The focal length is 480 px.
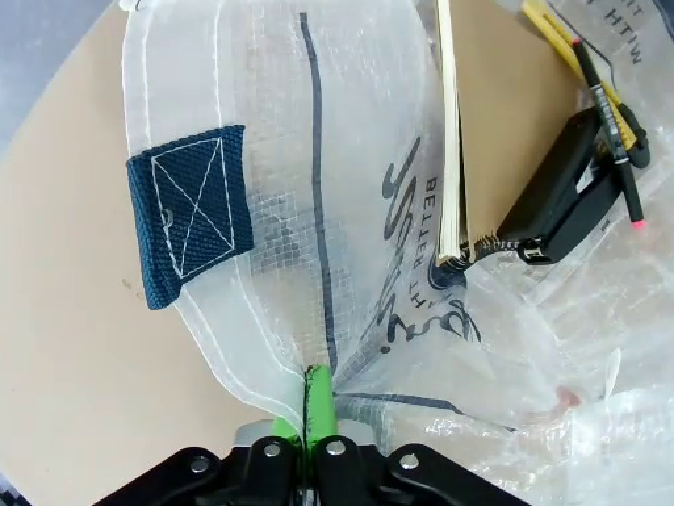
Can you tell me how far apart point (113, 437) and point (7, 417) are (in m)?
0.14

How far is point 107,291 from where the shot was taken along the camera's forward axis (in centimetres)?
35.5

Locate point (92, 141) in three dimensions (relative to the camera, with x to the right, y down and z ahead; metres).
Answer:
(-0.193, -0.089, 0.336)

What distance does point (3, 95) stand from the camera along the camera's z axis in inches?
47.45

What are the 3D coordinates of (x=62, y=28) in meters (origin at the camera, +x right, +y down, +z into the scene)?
(-0.818, -0.685, 1.157)

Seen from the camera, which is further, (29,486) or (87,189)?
(29,486)

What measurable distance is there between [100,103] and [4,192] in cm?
12.7

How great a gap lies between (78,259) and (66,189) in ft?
0.19

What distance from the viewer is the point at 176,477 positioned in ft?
0.29

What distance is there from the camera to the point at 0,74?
1194 millimetres

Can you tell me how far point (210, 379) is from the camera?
0.36 metres

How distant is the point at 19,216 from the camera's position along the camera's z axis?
35.0 centimetres

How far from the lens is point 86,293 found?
0.36 metres

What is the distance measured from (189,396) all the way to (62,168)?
216 millimetres

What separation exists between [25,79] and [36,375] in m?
1.25

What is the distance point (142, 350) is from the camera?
14.23 inches

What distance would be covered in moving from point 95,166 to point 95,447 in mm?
259

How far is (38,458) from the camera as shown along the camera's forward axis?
0.39 m

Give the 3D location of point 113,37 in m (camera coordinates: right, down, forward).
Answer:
(-0.175, -0.172, 0.322)
